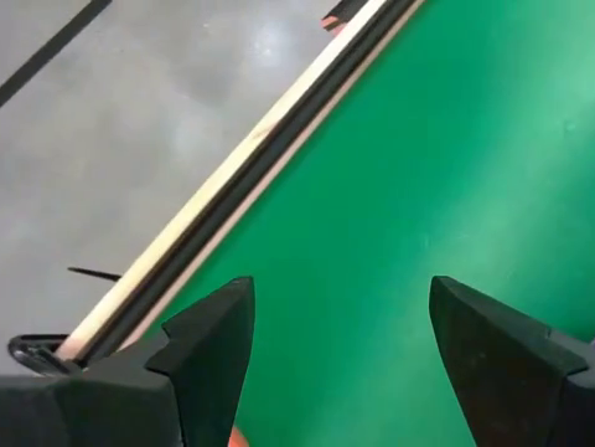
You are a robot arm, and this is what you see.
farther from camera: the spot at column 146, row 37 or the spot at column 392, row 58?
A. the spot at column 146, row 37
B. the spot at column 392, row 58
A
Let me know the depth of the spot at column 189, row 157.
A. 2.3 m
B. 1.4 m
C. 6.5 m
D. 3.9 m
B
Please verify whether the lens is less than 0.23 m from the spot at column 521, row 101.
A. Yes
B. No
B
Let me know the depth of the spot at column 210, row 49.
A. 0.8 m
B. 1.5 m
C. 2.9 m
B
